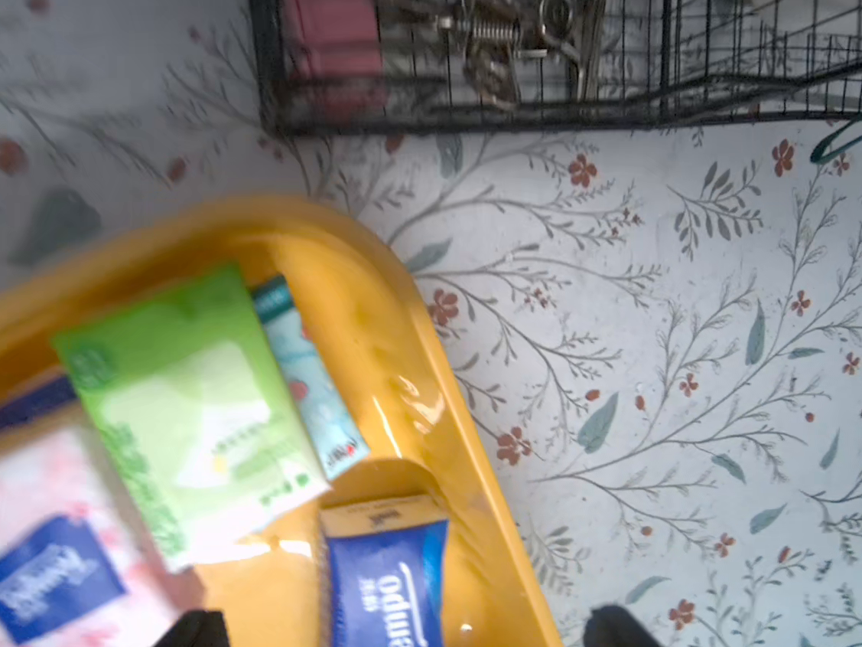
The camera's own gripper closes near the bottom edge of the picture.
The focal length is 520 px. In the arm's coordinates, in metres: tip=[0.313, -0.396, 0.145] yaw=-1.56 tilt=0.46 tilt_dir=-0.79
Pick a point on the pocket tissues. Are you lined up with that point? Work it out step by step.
Pocket tissues: pixel (195, 410)
Going straight down, the gripper lands at: (323, 485)
Error right in the image ≈ -0.035 m
Error up in the image ≈ 0.026 m
Image right, in the arm's axes = (cos(yaw), sin(yaw)) = (cos(-1.56), sin(-1.56)) = (0.011, -1.000)
Image up, in the arm's axes = (-sin(yaw), cos(yaw)) = (1.000, 0.011)
Move = error right × image right + error up × image up = -0.035 × (0.011, -1.000) + 0.026 × (1.000, 0.011) = (0.026, 0.035) m
Target = tip + move = (0.313, -0.396) + (0.026, 0.035) = (0.339, -0.361) m
Distance to move = √(0.026² + 0.035²) = 0.044 m
Lined up (within 0.02 m)? 0.044 ≥ 0.02, so no
